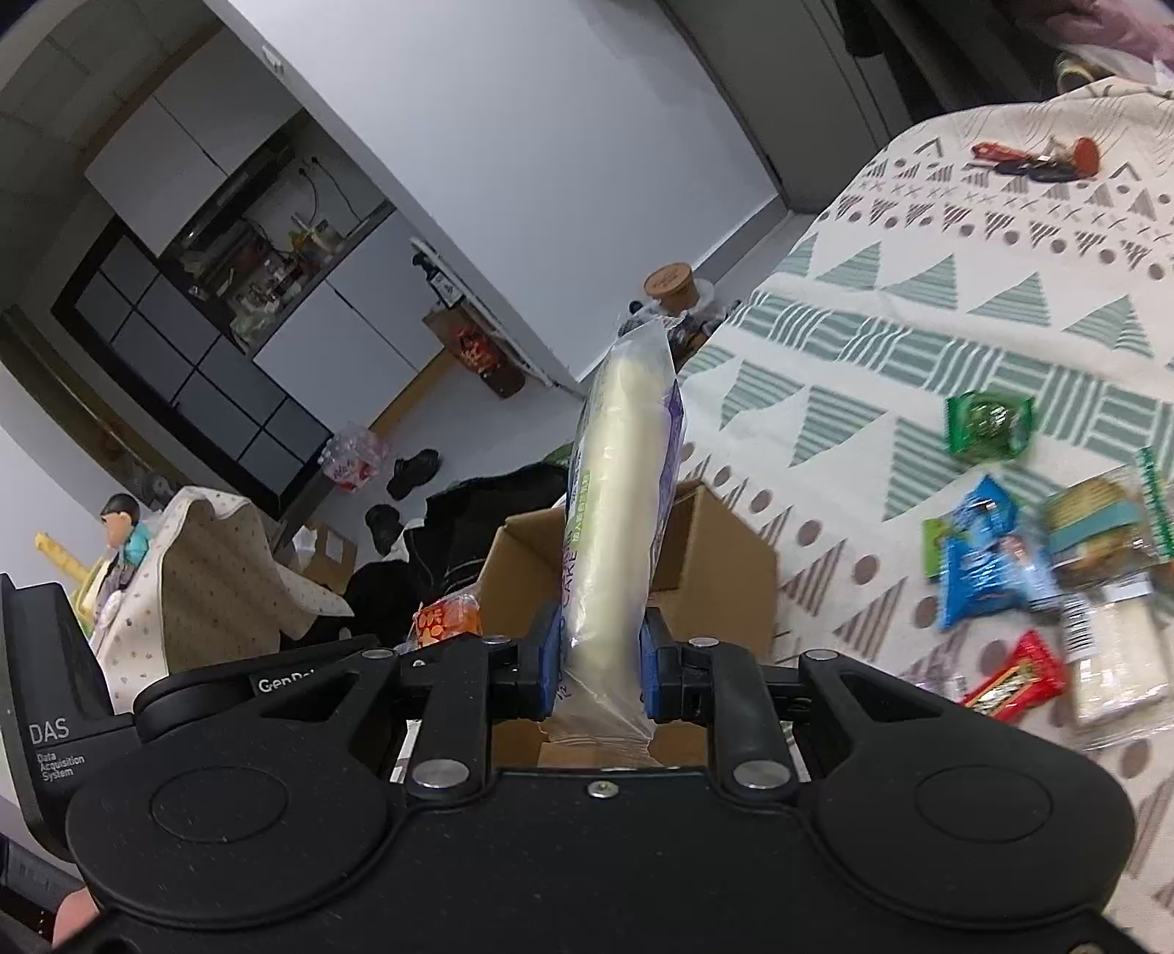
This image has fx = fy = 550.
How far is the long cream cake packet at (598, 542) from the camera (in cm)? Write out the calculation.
Actual size ~ 2.5 cm
Edges: (563, 540), (658, 547)
Size in pixels = sqrt((658 - 563)**2 + (547 - 540)**2) = 95 px
Depth = focal length * actual size / size in pixels = 550 * 2.5 / 95 = 14.5 cm
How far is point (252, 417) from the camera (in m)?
2.58
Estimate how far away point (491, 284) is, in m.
1.29
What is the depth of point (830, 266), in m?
0.47
